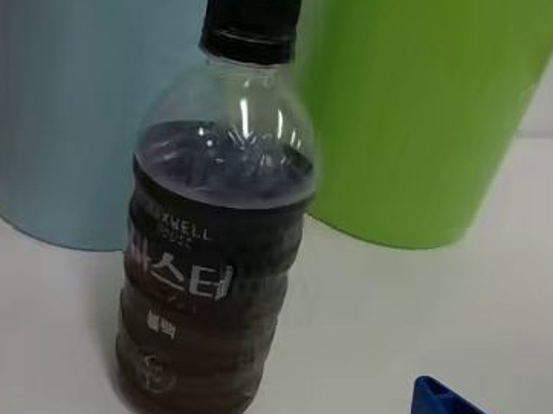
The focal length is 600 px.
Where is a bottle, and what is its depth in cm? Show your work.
Pixel: (225, 177)
Edges: (134, 194), (303, 211)
Size in the image = sqrt((303 - 134)^2 + (211 - 194)^2) = 170 px
True size ≈ 6.1 cm
Depth = focal length * true size / size in the image = 600 * 6.1 / 170 = 21.5 cm
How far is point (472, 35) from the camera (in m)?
0.34
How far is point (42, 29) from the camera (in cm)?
30.3
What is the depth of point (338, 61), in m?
0.40
